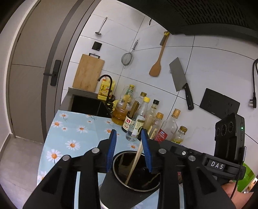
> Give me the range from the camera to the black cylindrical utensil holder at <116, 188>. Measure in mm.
121 mm
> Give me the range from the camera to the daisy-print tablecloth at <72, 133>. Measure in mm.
392 mm
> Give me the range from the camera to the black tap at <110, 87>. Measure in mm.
950 mm
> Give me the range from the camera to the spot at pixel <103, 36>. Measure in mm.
828 mm
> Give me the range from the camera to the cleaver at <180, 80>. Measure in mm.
434 mm
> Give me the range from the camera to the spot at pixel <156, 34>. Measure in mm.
644 mm
